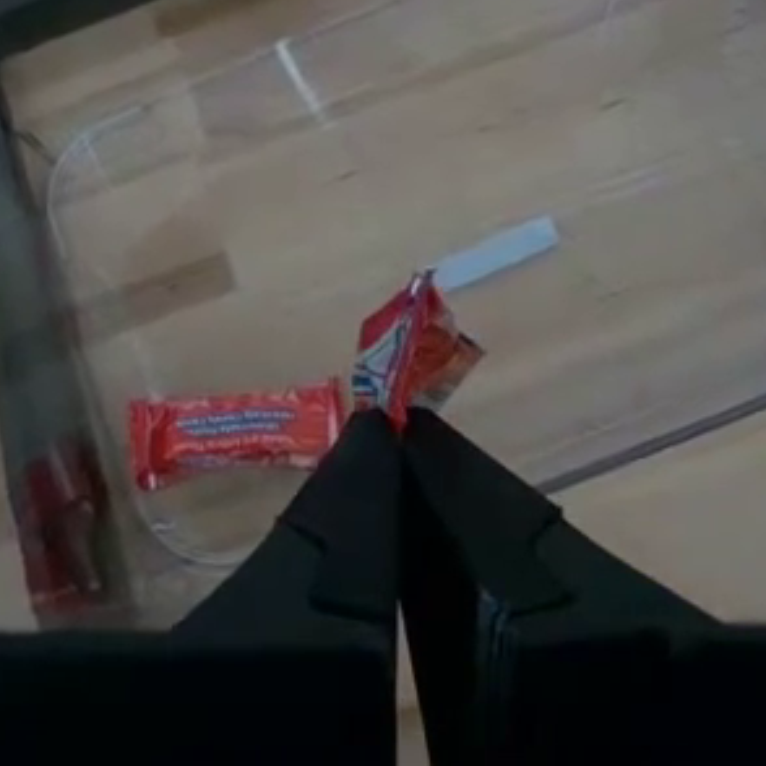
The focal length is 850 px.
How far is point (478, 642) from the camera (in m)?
0.07
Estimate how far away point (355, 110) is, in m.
0.26
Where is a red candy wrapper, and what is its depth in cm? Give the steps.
Pixel: (259, 428)
Edge pixels: (233, 395), (240, 464)
Size in pixels = sqrt((240 - 233)**2 + (464 - 395)**2) = 69 px
Real size ~ 1.8 cm
Distance = focal length * real size / size in pixels = 850 * 1.8 / 69 = 22.2 cm
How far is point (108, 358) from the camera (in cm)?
24.9
